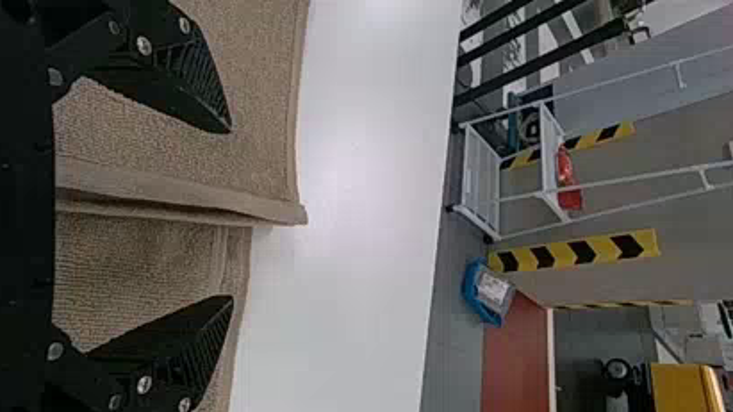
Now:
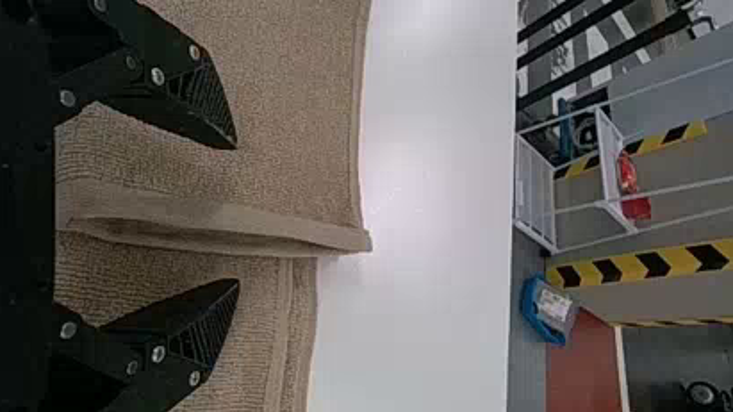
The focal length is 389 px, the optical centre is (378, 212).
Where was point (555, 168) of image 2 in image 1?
[501, 159]
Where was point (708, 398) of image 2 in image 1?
[622, 373]
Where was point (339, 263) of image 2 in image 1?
[273, 234]
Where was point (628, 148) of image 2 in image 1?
[567, 144]
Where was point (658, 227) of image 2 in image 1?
[588, 217]
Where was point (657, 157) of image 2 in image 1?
[591, 153]
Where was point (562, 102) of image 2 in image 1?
[512, 96]
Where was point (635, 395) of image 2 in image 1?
[561, 370]
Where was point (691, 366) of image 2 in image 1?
[610, 344]
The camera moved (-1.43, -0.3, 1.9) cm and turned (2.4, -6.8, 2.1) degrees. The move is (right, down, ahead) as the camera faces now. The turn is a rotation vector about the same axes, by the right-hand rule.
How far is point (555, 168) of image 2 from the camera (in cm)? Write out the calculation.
In image 1: (501, 159)
Lens distortion: small
With the camera's turn undone = (501, 159) rotated by (-2.4, 6.8, -2.1) degrees = (551, 168)
Disparity in x = 551 - 555 = -4 px, too small to triangulate
Depth by eye ≈ 226.6 cm
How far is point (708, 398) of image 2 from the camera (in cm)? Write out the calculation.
In image 1: (622, 373)
Lens distortion: small
With the camera's turn undone = (622, 373) rotated by (-2.4, 6.8, -2.1) degrees = (705, 397)
Disparity in x = 705 - 708 = -3 px, too small to triangulate
Depth by eye ≈ 290.3 cm
